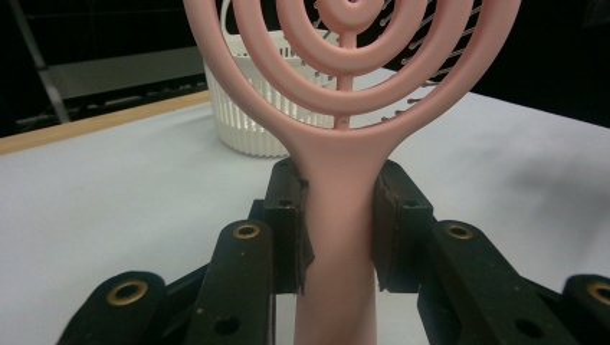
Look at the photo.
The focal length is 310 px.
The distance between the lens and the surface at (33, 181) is 27.9 cm.
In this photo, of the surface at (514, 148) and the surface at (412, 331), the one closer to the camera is the surface at (412, 331).
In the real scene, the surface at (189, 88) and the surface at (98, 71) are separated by 59.0 cm, point to point.
